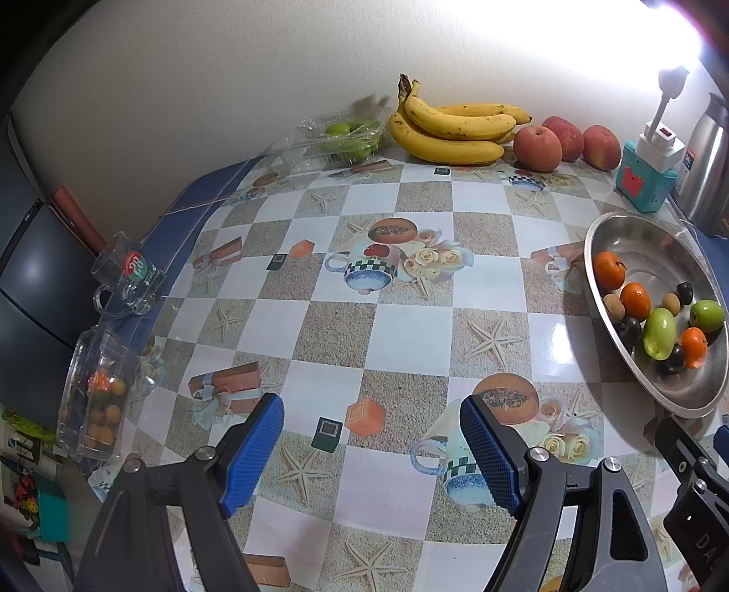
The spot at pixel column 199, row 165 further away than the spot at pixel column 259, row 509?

Yes.

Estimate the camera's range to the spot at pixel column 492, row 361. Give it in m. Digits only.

0.195

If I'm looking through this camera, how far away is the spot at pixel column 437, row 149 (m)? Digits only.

0.316

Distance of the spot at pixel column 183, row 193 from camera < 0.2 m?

No.

